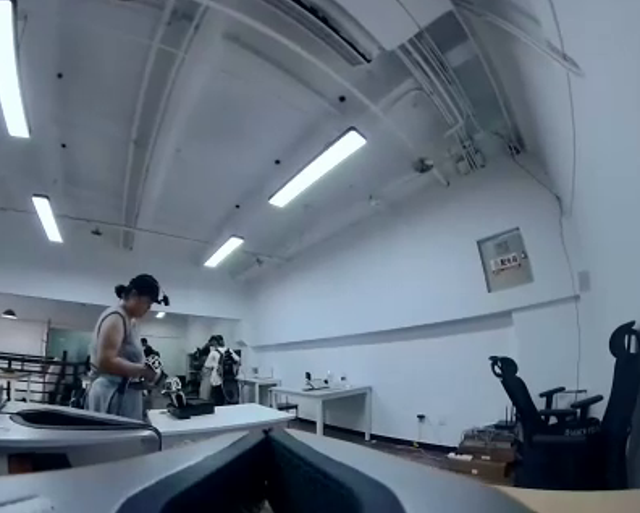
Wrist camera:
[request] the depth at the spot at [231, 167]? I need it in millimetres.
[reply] 2794
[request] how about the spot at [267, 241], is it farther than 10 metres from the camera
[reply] No
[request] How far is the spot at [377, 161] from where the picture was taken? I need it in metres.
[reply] 2.729
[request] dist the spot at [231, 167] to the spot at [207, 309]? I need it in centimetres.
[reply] 317.9
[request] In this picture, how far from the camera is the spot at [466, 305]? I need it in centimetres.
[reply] 234.1
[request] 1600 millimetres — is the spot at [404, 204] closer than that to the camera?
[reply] No
